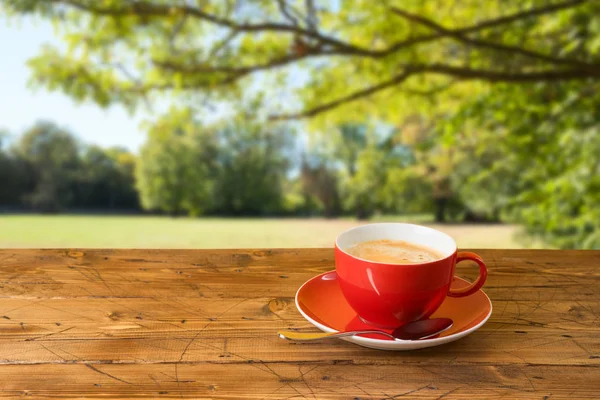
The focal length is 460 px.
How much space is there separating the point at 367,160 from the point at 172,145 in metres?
3.11

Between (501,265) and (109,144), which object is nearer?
(501,265)

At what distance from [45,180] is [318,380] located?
726cm

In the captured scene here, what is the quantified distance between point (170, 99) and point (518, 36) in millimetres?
2906

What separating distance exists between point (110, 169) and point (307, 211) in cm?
313

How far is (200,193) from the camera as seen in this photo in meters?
7.47

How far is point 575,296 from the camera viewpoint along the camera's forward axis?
71 cm

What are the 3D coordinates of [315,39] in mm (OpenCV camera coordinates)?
(119, -1229, 3559)

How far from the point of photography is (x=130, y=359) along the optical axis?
0.52 m

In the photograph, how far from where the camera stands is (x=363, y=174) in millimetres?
7559

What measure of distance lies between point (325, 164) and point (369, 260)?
700 cm

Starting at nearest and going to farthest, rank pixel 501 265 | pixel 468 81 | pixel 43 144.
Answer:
pixel 501 265
pixel 468 81
pixel 43 144

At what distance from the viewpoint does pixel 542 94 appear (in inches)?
137

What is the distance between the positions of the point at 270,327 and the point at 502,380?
272mm

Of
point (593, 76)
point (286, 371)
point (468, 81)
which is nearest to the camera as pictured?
point (286, 371)

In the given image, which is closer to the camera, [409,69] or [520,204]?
[409,69]

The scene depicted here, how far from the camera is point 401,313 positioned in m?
0.55

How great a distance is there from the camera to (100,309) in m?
0.66

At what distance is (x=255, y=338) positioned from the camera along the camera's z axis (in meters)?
0.56

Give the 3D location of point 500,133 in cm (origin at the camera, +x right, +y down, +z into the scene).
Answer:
(204, -68, 472)

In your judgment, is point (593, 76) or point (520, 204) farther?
point (520, 204)

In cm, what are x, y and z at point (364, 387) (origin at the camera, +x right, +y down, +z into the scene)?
(6, 19, 46)

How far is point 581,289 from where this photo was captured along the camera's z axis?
0.73m
